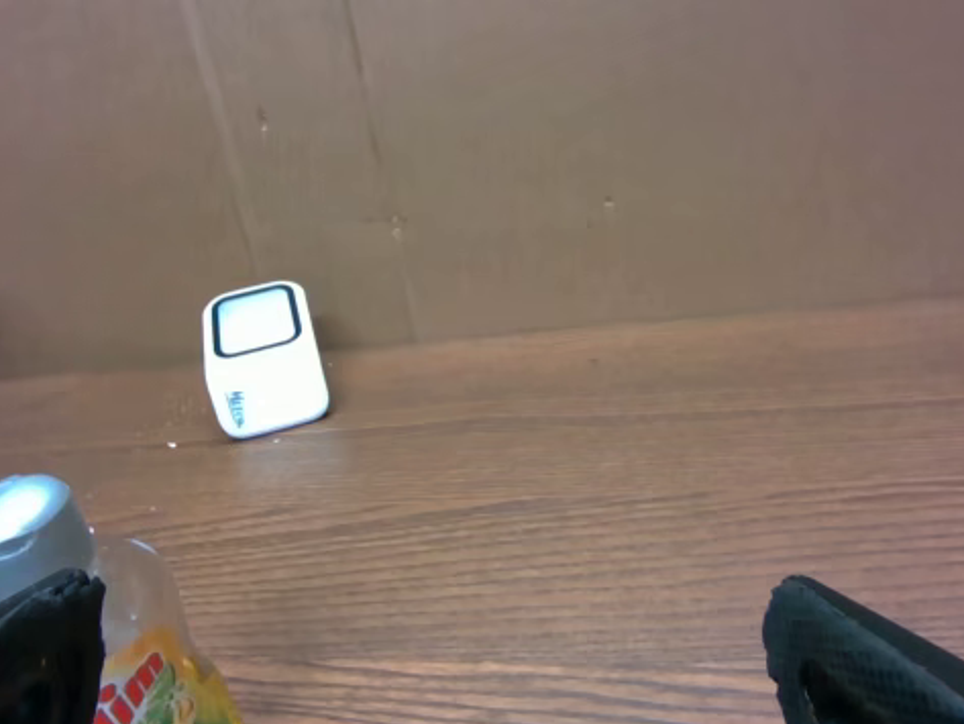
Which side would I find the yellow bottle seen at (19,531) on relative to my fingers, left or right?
left
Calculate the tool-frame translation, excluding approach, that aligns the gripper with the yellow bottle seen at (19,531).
118 mm to the left / 44 mm down
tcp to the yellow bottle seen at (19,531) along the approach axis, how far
71 mm
